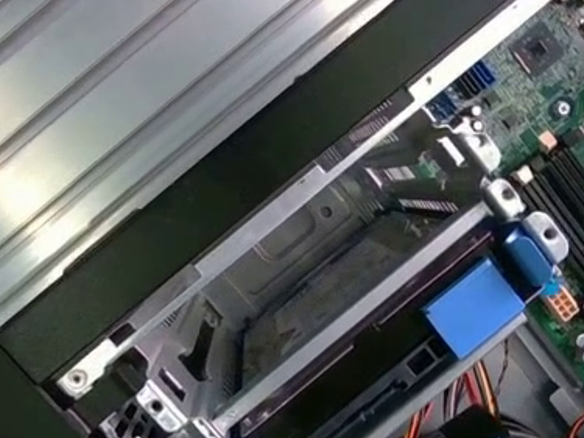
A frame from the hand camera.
[INFO] the disk near (377, 337) distance from lens: 18.9 cm
[INFO] the surface at (267, 80) depth (from camera): 33.6 cm
[INFO] the surface at (481, 116) to the disk near (377, 337) dist: 17.8 cm
[INFO] the surface at (116, 147) camera distance: 33.3 cm
[INFO] direct distance the surface at (405, 97)–the surface at (116, 147): 20.4 cm
[INFO] the surface at (513, 337) range from camera: 34.3 cm
[INFO] measured depth of the surface at (123, 95): 33.1 cm
[INFO] viewer distance to the surface at (42, 286): 33.4 cm
